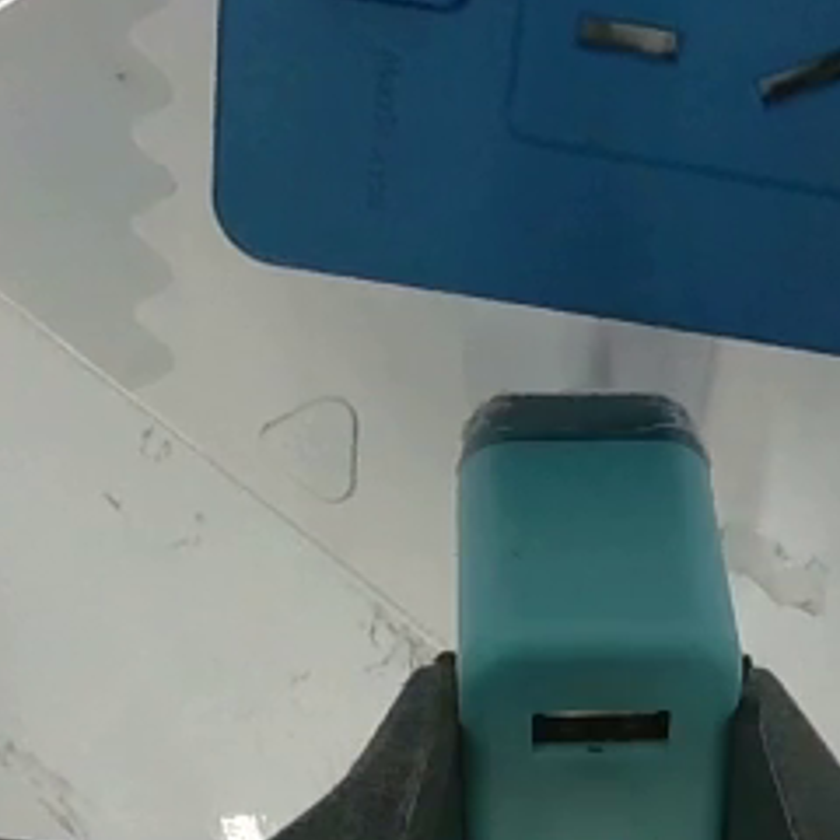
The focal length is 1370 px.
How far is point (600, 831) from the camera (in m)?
0.13
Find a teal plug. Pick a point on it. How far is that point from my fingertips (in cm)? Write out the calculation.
Where the fingertips would meet: at (606, 695), depth ~ 14.9 cm
Teal plug: at (596, 589), depth ~ 12.7 cm
Ahead = object depth - fingertip depth = 12.7 - 14.9 = -2.2 cm
Right of the fingertips ~ -0.1 cm
Down from the fingertips ~ -1.3 cm
Distance = sqrt(ahead**2 + right**2 + down**2) = sqrt((-2.2)**2 + (-0.1)**2 + (-1.3)**2) = 2.6 cm
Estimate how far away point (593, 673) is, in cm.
12.2
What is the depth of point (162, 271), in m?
0.18
